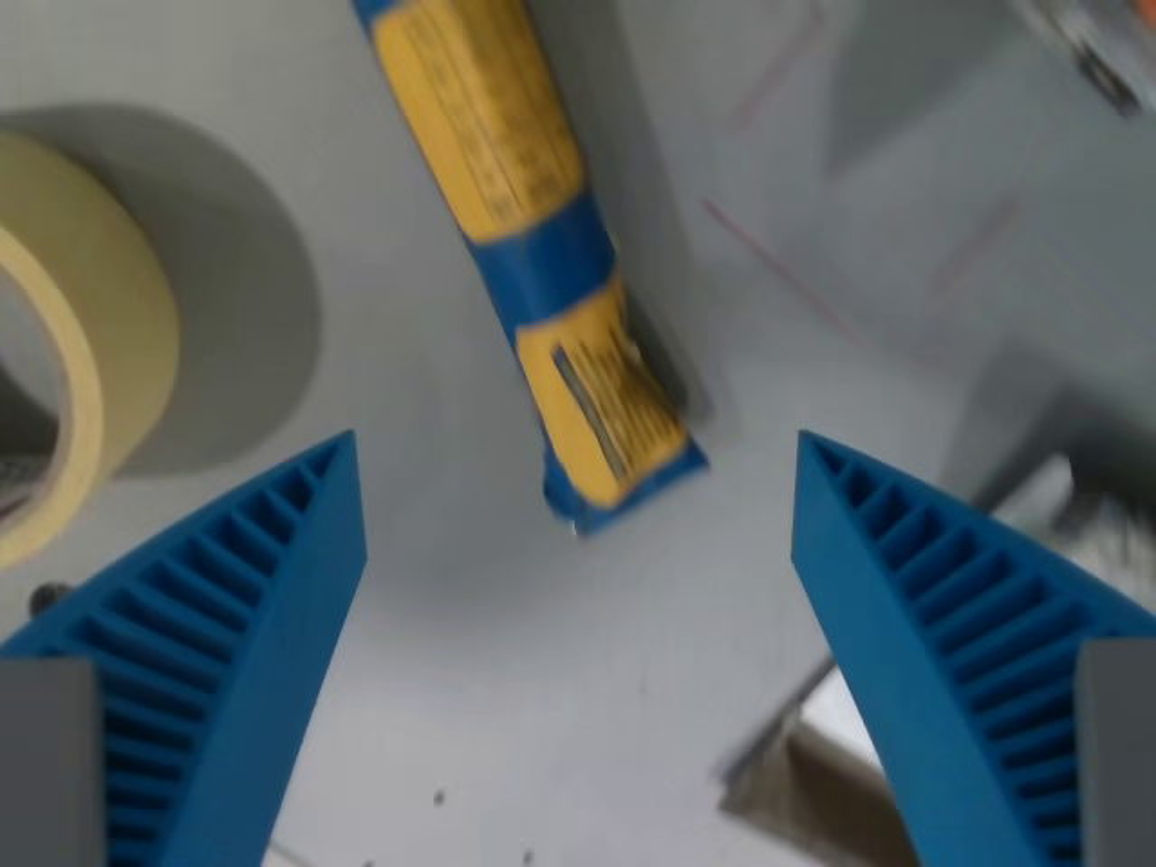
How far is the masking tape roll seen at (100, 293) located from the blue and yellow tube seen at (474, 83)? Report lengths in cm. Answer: 9.3 cm
